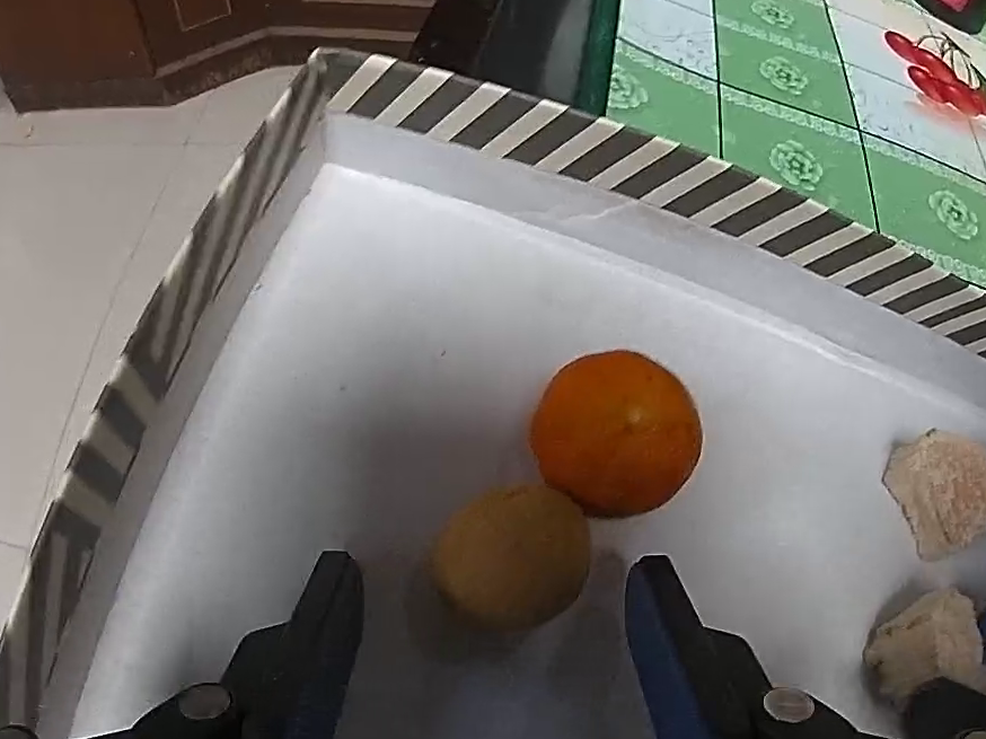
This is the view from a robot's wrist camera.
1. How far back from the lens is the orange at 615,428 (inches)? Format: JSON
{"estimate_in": 5}
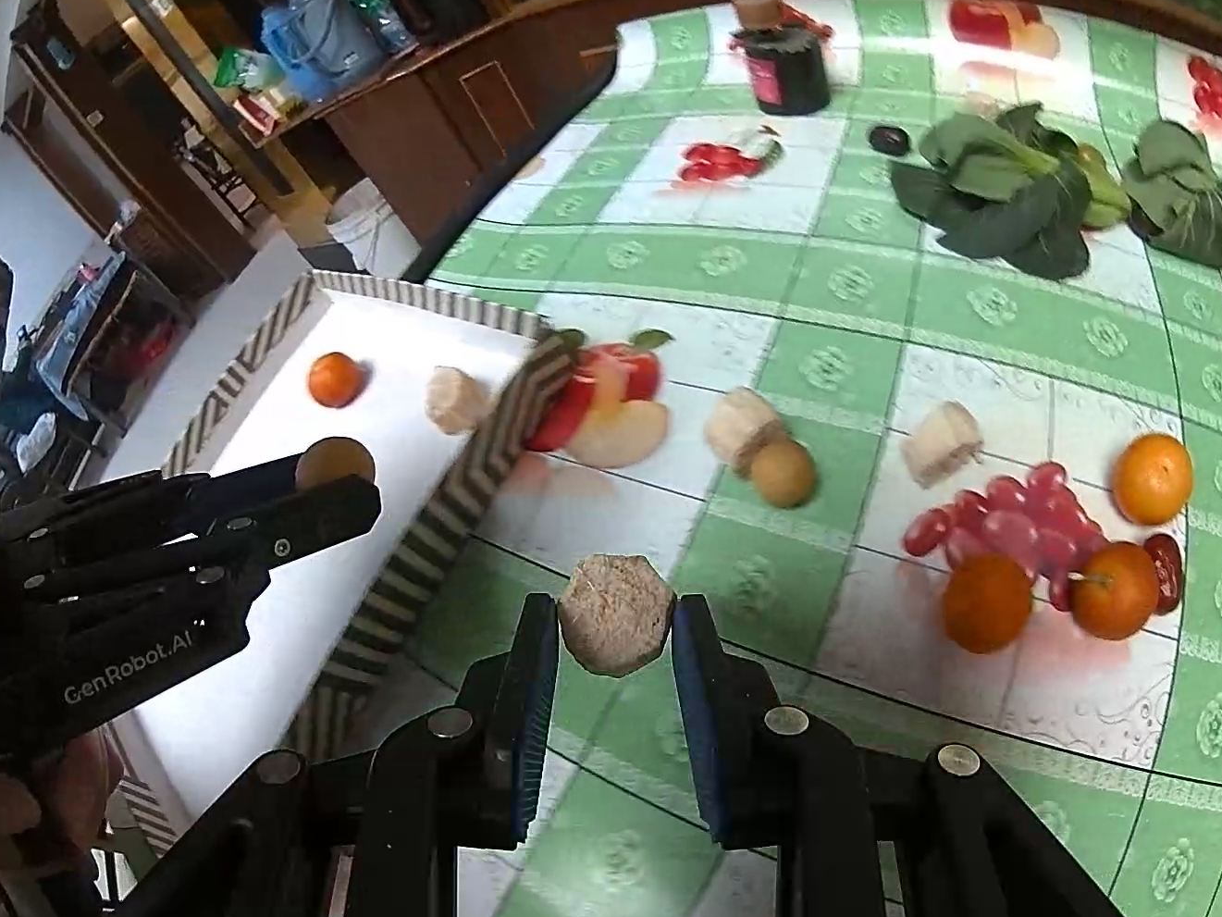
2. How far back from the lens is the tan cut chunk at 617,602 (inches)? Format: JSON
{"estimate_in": 5}
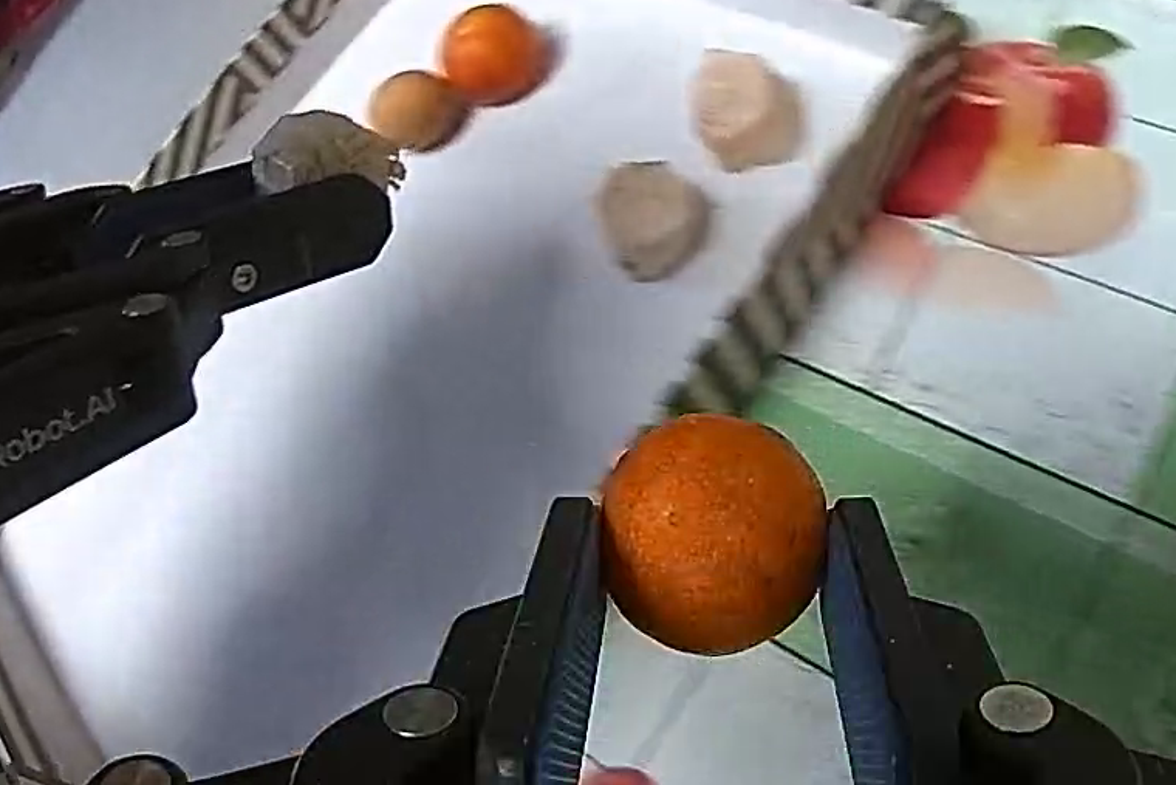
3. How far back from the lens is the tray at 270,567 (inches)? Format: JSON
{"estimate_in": 10}
